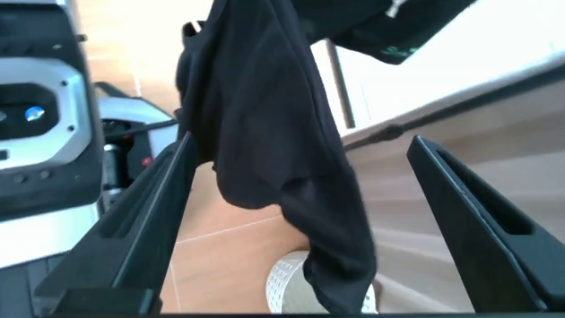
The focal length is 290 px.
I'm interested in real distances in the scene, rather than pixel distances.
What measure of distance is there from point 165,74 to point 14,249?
105.6 centimetres

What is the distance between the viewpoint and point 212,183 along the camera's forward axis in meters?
1.249

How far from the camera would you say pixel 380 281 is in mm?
1178

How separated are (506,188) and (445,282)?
38.0cm

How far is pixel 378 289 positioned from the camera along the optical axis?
47.06 inches

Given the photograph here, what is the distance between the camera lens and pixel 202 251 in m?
1.215

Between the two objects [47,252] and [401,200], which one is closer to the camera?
[47,252]

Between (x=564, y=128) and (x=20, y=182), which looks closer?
(x=20, y=182)

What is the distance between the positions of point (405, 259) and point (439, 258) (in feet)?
0.537

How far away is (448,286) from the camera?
2.817 ft

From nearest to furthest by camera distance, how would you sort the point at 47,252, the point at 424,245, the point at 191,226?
the point at 47,252 → the point at 424,245 → the point at 191,226

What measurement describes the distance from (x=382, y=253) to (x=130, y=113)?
107.4 cm

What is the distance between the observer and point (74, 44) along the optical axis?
1.284 ft

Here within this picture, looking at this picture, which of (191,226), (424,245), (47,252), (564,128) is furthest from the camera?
(191,226)

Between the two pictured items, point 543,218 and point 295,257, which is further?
point 295,257

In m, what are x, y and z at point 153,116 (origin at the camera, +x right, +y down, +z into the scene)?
(-0.455, -0.149, 1.012)

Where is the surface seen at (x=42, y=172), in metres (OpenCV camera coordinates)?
(-0.305, 0.017, 0.360)

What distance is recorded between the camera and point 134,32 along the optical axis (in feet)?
4.013

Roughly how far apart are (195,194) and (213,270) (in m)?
0.333

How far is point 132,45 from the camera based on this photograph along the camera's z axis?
1214mm

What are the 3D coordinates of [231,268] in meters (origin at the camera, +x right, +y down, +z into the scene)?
(-0.220, 0.472, 1.242)

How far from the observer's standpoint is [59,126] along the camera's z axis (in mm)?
362

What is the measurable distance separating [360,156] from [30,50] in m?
1.072
